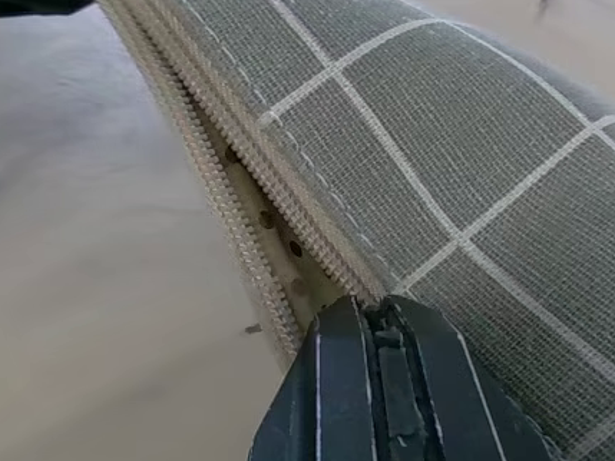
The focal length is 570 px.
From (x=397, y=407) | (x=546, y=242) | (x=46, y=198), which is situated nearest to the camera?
(x=397, y=407)

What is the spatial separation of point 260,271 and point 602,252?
0.192 ft

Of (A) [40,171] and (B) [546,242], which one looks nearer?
(B) [546,242]

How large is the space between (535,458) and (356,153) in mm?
61

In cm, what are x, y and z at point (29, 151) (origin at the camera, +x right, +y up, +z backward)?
(-9.0, 2.6, -18.5)

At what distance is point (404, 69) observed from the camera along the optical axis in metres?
0.113

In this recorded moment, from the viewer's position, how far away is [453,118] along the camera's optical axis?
0.358 ft

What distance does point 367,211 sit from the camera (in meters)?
0.102

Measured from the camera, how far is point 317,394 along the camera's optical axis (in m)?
0.066

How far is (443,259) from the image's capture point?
98mm

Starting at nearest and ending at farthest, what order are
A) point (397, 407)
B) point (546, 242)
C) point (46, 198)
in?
point (397, 407)
point (546, 242)
point (46, 198)

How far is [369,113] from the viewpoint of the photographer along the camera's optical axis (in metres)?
0.108

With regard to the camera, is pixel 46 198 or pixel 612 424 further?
pixel 46 198

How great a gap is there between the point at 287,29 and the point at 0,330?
100 millimetres

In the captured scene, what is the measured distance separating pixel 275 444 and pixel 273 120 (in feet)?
0.194

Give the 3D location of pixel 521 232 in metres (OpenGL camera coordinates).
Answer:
(0.037, 0.000, -0.097)

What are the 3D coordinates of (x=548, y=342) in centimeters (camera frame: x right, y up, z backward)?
(3.8, -1.8, -8.8)

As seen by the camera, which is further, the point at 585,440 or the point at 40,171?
the point at 40,171

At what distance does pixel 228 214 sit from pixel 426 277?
0.038 metres

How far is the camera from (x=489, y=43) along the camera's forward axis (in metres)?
0.126

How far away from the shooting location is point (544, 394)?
0.280 ft

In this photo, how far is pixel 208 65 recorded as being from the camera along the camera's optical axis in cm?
10.3

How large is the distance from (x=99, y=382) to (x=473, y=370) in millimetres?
89
